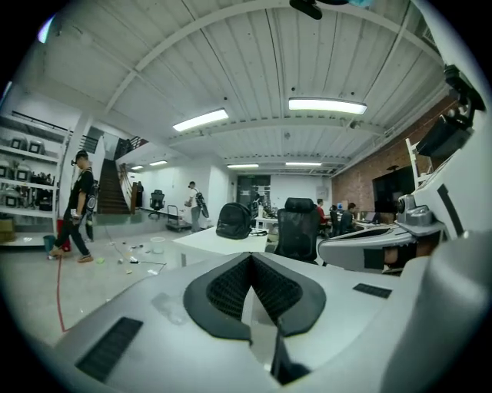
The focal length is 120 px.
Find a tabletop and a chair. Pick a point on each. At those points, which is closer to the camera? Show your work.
Tabletop: pixel (204, 240), depth ≈ 78.2 cm
Chair: pixel (297, 228), depth ≈ 124.7 cm
Compare the depths: 78.2 < 124.7
Answer: tabletop
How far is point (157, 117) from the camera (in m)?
1.958
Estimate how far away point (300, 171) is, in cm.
455.0
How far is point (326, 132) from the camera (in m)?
2.332
